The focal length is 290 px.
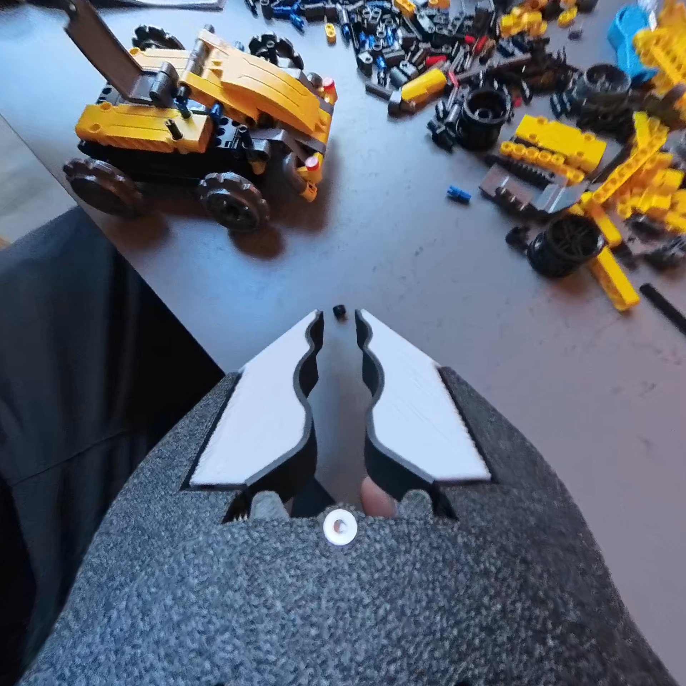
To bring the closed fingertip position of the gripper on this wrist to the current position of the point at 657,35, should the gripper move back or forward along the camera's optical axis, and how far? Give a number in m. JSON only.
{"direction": "forward", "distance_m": 0.050}

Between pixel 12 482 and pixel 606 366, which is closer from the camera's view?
pixel 606 366

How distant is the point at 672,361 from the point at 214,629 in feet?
0.77

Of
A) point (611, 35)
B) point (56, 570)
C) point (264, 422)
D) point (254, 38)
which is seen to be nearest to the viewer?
point (264, 422)

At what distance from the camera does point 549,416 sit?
0.15 meters

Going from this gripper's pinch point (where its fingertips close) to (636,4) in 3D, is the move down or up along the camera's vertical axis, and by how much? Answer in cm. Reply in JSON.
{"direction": "up", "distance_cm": 26.5}

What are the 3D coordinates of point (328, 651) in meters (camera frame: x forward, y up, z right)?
(0.039, -0.041, -0.002)

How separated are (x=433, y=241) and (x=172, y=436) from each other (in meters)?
0.17

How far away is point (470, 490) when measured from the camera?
6.2cm

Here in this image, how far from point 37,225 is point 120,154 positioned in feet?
4.27

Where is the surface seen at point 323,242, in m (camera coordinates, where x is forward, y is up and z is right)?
(0.185, 0.065, -0.013)

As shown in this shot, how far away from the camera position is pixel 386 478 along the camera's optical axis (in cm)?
7.3

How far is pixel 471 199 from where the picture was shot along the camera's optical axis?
7.53 inches

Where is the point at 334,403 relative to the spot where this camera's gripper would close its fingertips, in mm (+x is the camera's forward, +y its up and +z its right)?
(4, -47, -4)

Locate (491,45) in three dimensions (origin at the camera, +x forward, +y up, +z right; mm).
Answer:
(223, 231, 115)

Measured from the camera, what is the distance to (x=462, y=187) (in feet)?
0.64

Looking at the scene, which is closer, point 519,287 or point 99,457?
point 519,287

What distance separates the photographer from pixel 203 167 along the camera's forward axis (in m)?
0.17

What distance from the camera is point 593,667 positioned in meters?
0.04

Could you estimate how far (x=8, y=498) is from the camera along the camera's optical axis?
213mm

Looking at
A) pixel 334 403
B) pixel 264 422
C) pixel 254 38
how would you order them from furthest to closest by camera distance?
pixel 254 38
pixel 334 403
pixel 264 422

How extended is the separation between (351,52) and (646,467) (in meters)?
0.34

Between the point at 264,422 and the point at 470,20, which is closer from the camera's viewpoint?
the point at 264,422

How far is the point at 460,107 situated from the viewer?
20.4cm

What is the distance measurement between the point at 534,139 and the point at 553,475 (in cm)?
22.8

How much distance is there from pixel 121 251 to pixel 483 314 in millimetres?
231

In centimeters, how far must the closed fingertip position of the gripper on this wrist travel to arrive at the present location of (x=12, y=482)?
28.4
